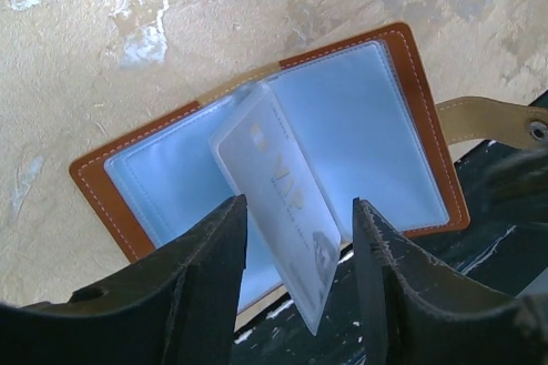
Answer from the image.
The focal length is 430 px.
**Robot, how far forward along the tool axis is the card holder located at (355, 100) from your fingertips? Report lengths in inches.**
2.0 in

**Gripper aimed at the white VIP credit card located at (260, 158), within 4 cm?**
yes

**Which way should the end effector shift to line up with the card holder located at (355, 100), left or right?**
right

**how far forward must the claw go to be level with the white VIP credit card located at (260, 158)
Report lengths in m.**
0.024 m

